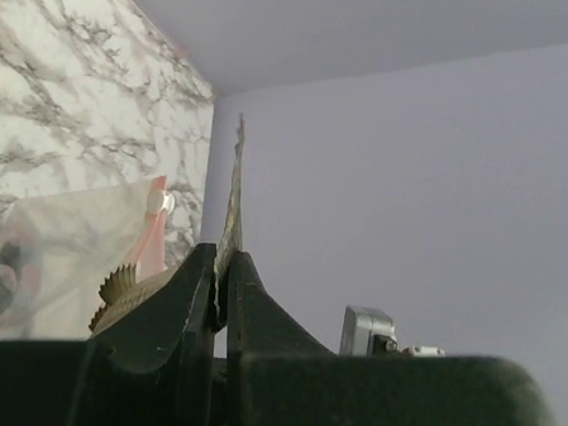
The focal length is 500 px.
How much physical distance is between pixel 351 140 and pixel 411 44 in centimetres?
18.5

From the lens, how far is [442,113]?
2.780 feet

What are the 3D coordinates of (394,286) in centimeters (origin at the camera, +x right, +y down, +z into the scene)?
(17.0, 11.4, 79.5)

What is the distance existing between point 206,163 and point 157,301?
843mm

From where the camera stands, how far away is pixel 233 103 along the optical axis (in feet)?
3.249

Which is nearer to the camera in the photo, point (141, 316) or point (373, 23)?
point (141, 316)

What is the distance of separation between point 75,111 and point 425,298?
0.568 metres

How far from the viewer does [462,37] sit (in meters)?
0.806

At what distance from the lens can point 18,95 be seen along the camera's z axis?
0.513 m

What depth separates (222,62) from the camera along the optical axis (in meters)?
0.895

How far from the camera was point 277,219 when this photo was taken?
34.97 inches

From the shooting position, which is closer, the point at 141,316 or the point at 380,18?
the point at 141,316

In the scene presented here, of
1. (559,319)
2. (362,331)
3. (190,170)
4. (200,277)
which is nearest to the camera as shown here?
(200,277)

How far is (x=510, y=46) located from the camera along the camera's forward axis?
826mm

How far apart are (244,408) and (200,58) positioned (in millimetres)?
912

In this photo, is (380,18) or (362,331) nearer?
(362,331)

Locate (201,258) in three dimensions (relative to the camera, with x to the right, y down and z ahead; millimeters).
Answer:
(-22, 12, 131)

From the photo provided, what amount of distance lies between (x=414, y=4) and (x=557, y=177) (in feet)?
1.088

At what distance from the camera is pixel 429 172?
2.711 ft

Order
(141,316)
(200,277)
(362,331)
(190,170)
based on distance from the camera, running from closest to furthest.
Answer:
(141,316), (200,277), (362,331), (190,170)

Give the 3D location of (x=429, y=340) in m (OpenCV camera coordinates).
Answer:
(0.214, 0.189, 0.757)

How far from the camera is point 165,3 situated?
2.431 feet

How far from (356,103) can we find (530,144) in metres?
0.289
